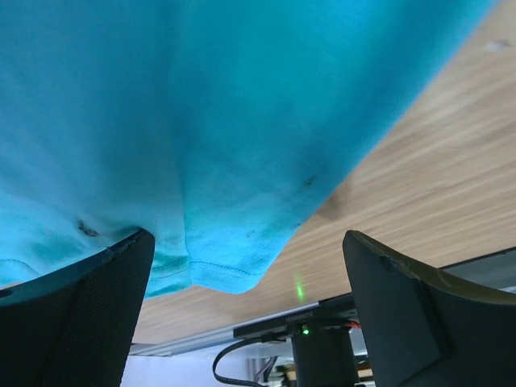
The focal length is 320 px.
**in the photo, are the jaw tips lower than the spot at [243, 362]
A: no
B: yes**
A

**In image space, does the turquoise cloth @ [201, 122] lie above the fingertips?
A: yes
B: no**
A

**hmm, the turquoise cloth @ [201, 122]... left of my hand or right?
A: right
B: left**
B

